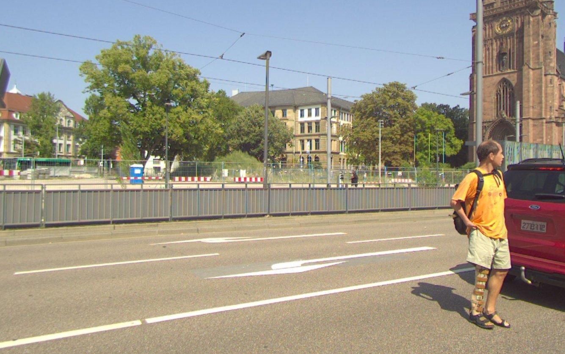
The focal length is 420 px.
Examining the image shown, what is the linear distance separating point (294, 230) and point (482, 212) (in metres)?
6.49

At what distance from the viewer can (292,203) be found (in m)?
12.6

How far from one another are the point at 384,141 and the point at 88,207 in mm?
71910

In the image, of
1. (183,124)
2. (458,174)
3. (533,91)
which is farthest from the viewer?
(533,91)

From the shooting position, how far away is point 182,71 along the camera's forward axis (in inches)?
2627

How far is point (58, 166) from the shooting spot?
2742 inches

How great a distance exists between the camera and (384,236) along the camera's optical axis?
29.8 ft

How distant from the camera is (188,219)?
424 inches

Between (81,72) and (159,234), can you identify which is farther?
(81,72)

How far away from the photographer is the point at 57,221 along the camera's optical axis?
31.6 ft

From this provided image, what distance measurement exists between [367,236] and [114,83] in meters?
58.8

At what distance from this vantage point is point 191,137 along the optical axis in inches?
2567

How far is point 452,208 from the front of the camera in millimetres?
4049

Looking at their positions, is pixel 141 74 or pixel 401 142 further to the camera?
pixel 401 142

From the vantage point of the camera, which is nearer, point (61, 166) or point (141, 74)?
point (141, 74)

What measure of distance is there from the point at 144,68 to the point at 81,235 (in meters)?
62.1

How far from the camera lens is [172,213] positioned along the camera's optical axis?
1065 cm

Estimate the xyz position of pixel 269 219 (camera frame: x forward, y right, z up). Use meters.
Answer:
(11.85, -0.35, -1.14)

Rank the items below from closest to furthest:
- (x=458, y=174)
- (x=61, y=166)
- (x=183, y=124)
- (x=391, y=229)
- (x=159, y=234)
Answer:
(x=458, y=174) < (x=159, y=234) < (x=391, y=229) < (x=183, y=124) < (x=61, y=166)

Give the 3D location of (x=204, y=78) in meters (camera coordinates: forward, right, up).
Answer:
(71.78, -13.59, 16.39)

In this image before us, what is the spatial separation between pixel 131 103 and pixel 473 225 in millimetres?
64043

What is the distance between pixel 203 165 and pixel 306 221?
217 feet

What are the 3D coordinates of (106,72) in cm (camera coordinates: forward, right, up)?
(5817, -2483, 1412)
